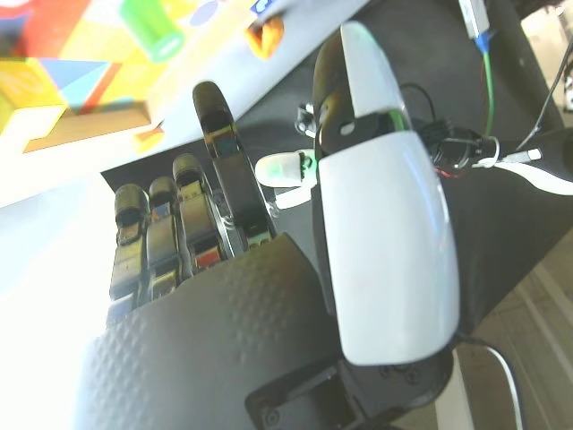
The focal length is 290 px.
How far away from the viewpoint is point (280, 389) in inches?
2.48

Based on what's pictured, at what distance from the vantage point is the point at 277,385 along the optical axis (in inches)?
2.49
